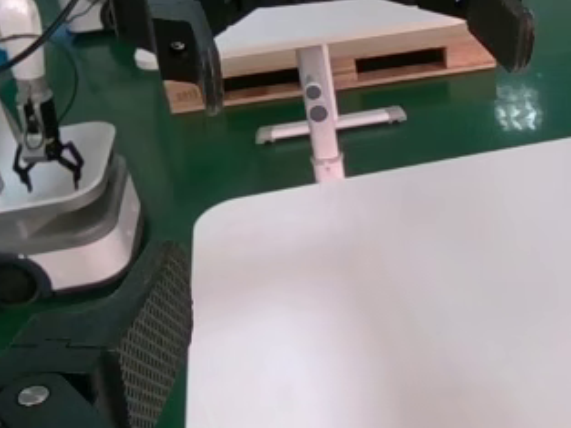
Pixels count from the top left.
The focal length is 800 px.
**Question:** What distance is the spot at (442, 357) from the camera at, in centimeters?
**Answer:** approximately 62.8 centimeters

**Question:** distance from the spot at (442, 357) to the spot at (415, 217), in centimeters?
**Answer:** approximately 20.4 centimeters

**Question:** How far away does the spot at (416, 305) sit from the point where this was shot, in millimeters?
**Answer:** approximately 686 millimeters

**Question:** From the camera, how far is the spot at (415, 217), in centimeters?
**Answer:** approximately 79.8 centimeters

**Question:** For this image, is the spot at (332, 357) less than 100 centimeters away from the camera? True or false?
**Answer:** true

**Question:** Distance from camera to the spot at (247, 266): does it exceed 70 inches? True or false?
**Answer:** false

